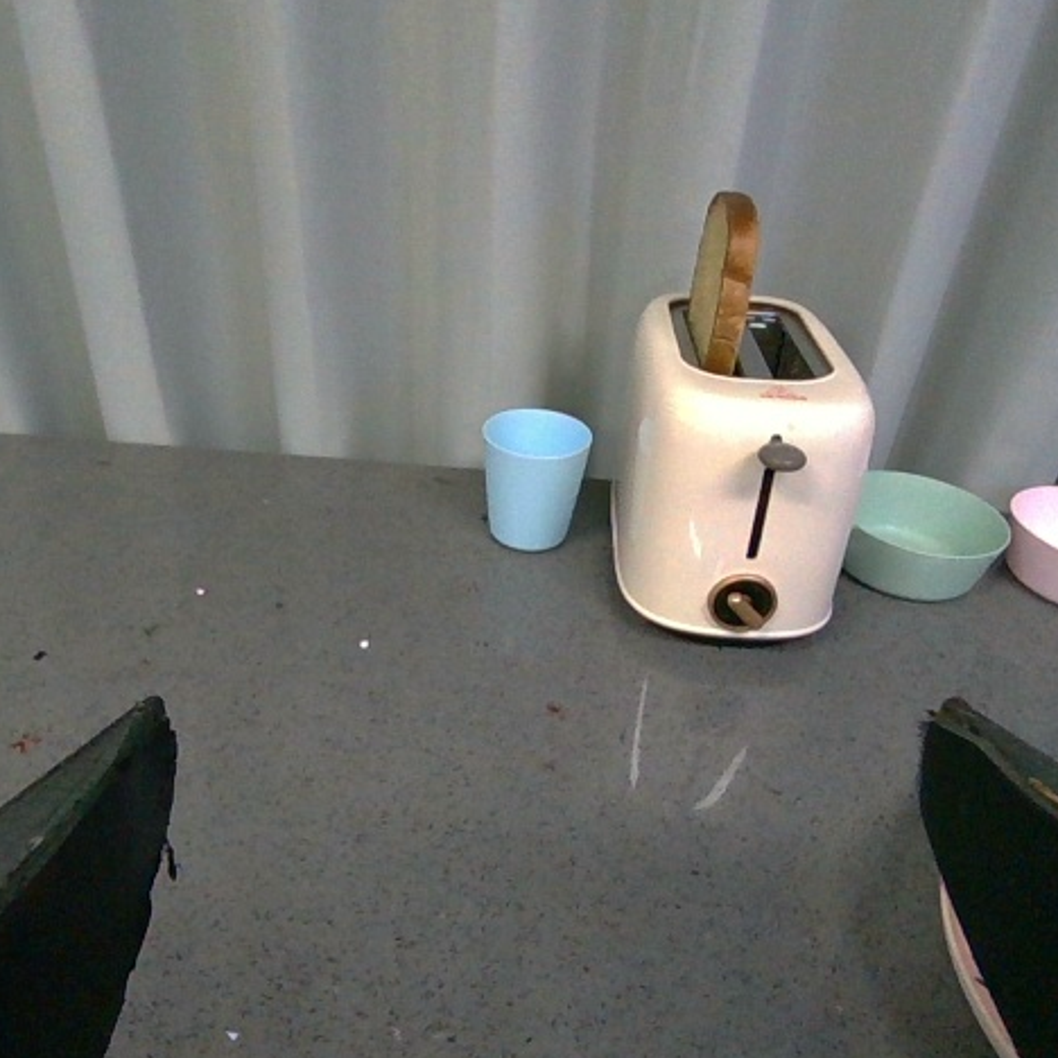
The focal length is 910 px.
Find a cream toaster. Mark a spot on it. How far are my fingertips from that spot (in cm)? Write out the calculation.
Where the fingertips would meet: at (541, 732), depth ≈ 10.2 cm
Cream toaster: at (738, 489), depth ≈ 49.6 cm
Ahead = object depth - fingertip depth = 49.6 - 10.2 = 39.4 cm
Right of the fingertips ≈ 14.3 cm
Down from the fingertips ≈ -5.1 cm
Total distance = sqrt(ahead^2 + right^2 + down^2) = sqrt(39.4^2 + 14.3^2 + (-5.1)^2) = 42.2 cm
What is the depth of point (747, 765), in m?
0.47
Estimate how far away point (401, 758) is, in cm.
47.4
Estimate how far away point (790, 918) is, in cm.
39.4
